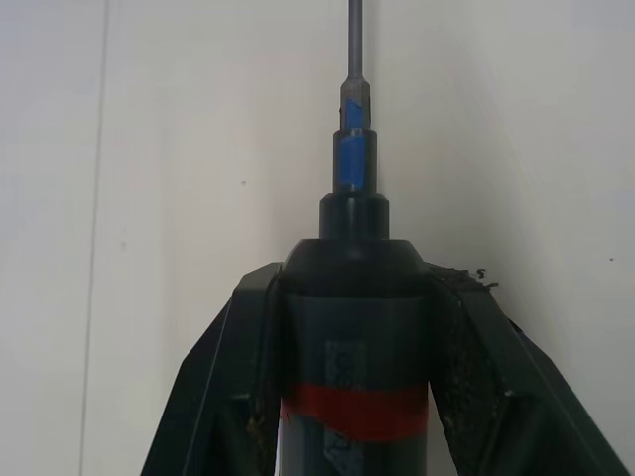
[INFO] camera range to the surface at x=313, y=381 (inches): 3.1
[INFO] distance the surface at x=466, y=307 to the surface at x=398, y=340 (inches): 0.6
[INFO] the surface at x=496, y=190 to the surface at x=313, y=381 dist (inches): 2.8
